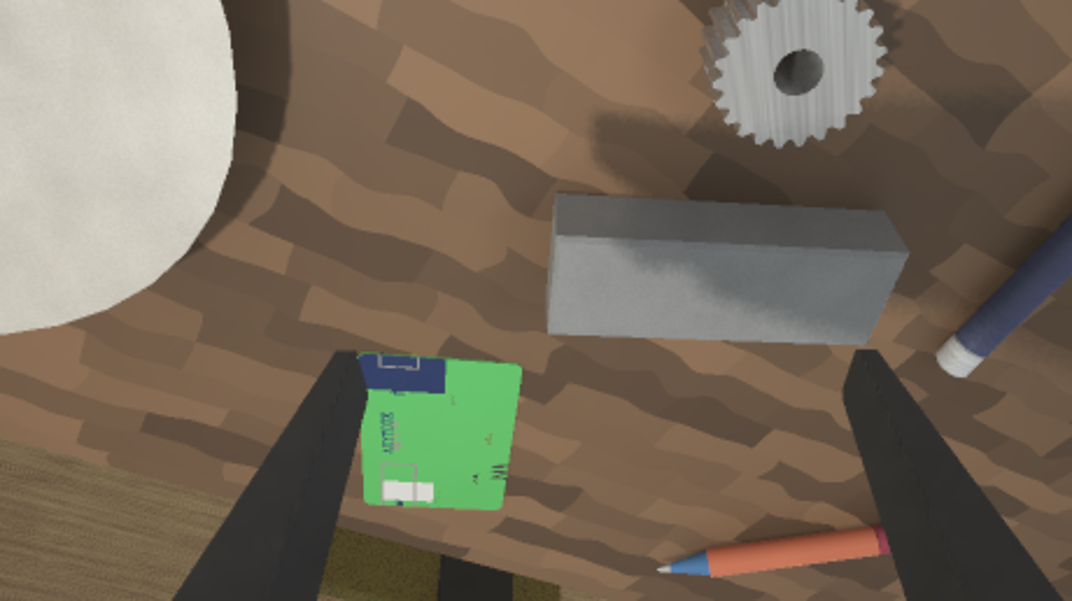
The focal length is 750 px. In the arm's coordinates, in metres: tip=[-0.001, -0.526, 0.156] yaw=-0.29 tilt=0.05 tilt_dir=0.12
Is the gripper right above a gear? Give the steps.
Gear: pixel (802, 78)
Where the gripper would land: (579, 96)
Error right in the picture ~ 0.053 m
Error up in the picture ~ 0.009 m
Picture right, in the arm's axes = (cos(yaw), sin(yaw)) = (cos(-0.29), sin(-0.29)) = (0.958, -0.286)
Picture up, in the arm's axes = (-sin(yaw), cos(yaw)) = (0.286, 0.958)
Move = error right * picture right + error up * picture up = 0.053 * (0.958, -0.286) + 0.009 * (0.286, 0.958) = (0.053, -0.007) m
New position = tip + move = (-0.001, -0.526) + (0.053, -0.007) = (0.052, -0.533) m
Length of the move = sqrt(0.053**2 + (-0.007)**2) = 0.053 m
Lined up (within 0.02 m)? 0.053 >= 0.02, so no
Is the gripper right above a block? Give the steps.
Block: pixel (718, 271)
Where the gripper would land: (579, 96)
Error right in the picture ~ 0.036 m
Error up in the picture ~ -0.041 m
Picture right, in the arm's axes = (cos(yaw), sin(yaw)) = (cos(-0.29), sin(-0.29)) = (0.958, -0.286)
Picture up, in the arm's axes = (-sin(yaw), cos(yaw)) = (0.286, 0.958)
Move = error right * picture right + error up * picture up = 0.036 * (0.958, -0.286) + (-0.041) * (0.286, 0.958) = (0.023, -0.050) m
New position = tip + move = (-0.001, -0.526) + (0.023, -0.050) = (0.022, -0.576) m
Length of the move = sqrt(0.023**2 + (-0.050)**2) = 0.055 m
Lined up (within 0.02 m)? 0.055 >= 0.02, so no
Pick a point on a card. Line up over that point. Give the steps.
Card: pixel (436, 429)
Where the gripper would land: (579, 96)
Error right in the picture ~ -0.052 m
Error up in the picture ~ -0.130 m
Picture right, in the arm's axes = (cos(yaw), sin(yaw)) = (cos(-0.29), sin(-0.29)) = (0.958, -0.286)
Picture up, in the arm's axes = (-sin(yaw), cos(yaw)) = (0.286, 0.958)
Move = error right * picture right + error up * picture up = -0.052 * (0.958, -0.286) + (-0.130) * (0.286, 0.958) = (-0.087, -0.110) m
New position = tip + move = (-0.001, -0.526) + (-0.087, -0.110) = (-0.088, -0.636) m
Length of the move = sqrt((-0.087)**2 + (-0.110)**2) = 0.140 m
Lined up already (within 0.02 m)? 0.140 >= 0.02, so no
